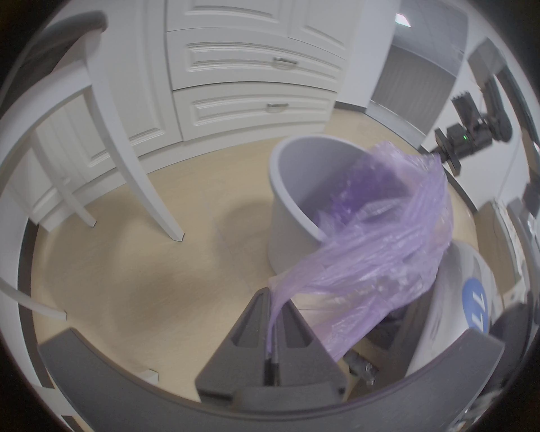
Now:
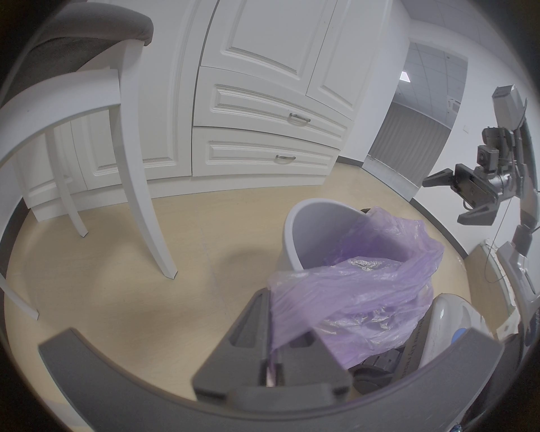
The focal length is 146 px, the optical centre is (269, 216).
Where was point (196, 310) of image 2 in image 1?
[206, 266]
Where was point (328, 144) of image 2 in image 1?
[323, 87]
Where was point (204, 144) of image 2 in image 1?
[188, 106]
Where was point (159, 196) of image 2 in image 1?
[156, 169]
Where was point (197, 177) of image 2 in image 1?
[189, 141]
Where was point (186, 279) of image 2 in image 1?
[193, 239]
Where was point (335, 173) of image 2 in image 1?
[336, 119]
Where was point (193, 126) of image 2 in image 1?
[173, 91]
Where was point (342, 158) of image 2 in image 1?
[342, 104]
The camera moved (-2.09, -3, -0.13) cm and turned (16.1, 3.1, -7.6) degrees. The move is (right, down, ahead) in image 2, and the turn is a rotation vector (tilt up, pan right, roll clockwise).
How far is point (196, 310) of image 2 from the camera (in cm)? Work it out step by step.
Match in image 1: (206, 266)
Lens distortion: too large to triangulate
Depth by eye ≈ 25.7 cm
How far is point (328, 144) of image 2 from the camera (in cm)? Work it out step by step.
Match in image 1: (323, 87)
Lens distortion: too large to triangulate
Depth by eye ≈ 69.9 cm
